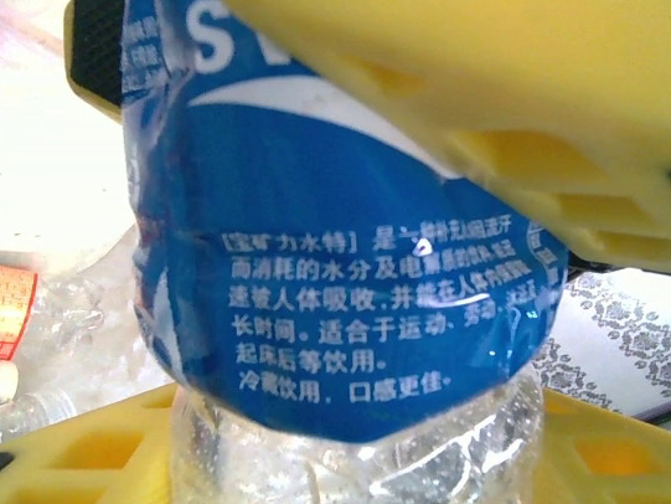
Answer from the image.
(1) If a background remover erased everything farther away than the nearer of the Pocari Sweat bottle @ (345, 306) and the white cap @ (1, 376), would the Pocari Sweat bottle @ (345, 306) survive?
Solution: Yes
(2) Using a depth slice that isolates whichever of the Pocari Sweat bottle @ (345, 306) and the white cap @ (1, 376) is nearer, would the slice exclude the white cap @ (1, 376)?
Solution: Yes
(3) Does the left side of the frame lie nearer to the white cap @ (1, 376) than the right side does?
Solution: Yes
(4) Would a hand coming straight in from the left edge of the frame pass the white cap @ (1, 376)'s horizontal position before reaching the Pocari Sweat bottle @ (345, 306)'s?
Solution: Yes
